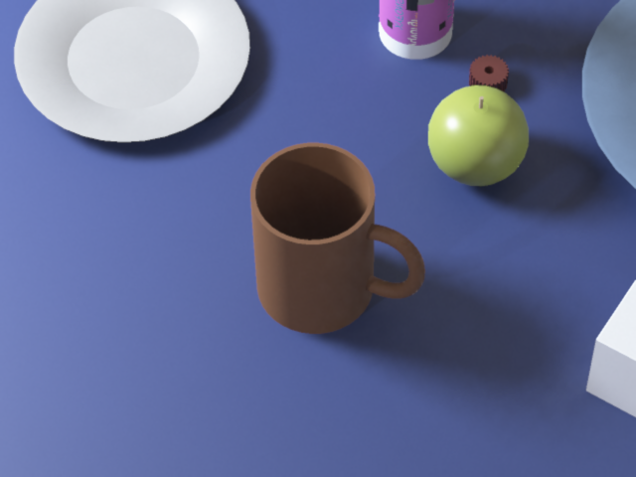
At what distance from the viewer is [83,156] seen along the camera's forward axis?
1.35 meters

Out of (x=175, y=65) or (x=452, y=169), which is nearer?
(x=452, y=169)

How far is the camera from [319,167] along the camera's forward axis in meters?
1.25

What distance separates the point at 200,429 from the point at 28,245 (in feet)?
0.59

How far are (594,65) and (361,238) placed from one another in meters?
0.26

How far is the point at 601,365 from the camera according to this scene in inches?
47.71

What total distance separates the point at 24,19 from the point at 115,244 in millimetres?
195

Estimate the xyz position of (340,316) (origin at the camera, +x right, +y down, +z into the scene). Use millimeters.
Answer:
(14, 49, 1261)

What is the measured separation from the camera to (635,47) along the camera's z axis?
138.3cm

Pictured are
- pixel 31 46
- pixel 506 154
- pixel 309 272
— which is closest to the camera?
pixel 309 272

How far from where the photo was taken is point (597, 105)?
134.6cm

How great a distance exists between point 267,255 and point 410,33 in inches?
9.23

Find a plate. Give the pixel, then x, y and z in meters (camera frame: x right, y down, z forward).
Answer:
[130, 64], at (-0.130, -0.121, 1.391)

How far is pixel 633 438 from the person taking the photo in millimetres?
1227

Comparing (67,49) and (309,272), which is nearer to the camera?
(309,272)

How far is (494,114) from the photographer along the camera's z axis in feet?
4.24

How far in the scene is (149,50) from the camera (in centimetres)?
139.8

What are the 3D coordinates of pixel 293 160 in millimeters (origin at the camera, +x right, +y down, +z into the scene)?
(-15, -48, 1235)
